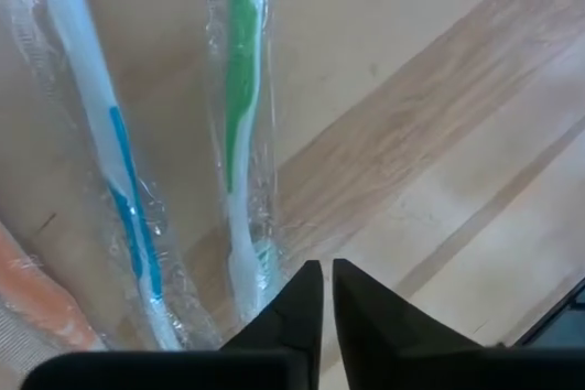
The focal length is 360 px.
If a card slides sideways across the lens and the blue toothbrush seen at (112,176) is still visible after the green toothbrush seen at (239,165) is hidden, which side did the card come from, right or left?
Right

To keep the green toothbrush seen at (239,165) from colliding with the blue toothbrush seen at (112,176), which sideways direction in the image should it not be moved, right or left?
Left

